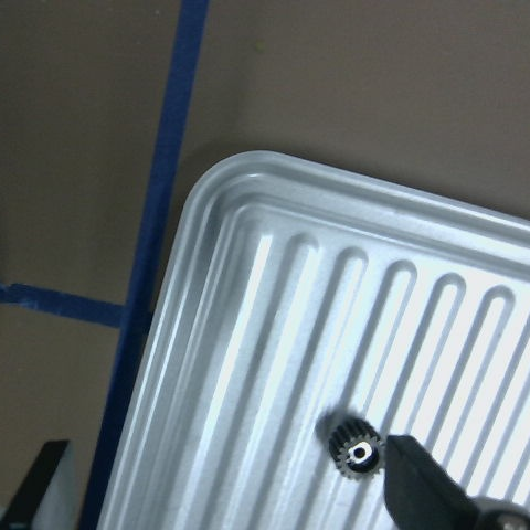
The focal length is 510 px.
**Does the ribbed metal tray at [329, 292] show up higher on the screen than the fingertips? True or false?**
True.

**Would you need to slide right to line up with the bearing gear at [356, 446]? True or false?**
True.

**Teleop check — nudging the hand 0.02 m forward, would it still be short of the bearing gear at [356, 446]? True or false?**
True.

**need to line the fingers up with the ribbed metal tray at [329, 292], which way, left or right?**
Right.

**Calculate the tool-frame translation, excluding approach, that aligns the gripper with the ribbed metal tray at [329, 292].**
Right 0.044 m, then up 0.044 m.

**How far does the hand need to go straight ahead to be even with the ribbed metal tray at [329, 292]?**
0.047 m.

